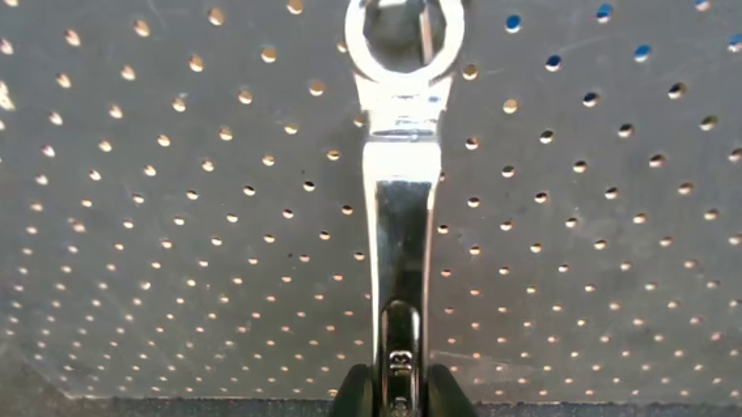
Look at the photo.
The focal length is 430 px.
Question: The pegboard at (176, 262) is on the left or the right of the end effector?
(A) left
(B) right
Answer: (A) left

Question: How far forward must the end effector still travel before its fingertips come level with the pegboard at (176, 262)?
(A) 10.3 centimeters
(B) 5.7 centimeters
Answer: (A) 10.3 centimeters

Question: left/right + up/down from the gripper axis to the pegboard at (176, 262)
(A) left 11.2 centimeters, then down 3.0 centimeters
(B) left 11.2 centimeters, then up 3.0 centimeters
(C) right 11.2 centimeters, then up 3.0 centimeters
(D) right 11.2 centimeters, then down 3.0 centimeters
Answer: (A) left 11.2 centimeters, then down 3.0 centimeters

